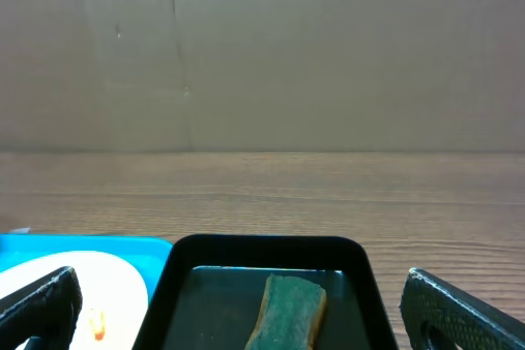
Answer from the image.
in gripper frame, up/down to the smeared white plate near (114, 292) in meters?
0.175 m down
Right or left: which way to slide the gripper toward the smeared white plate near (114, 292)?
left
From the tips of the fingers, how far forward along the approach axis is the smeared white plate near (114, 292) in meters?
around 0.166 m
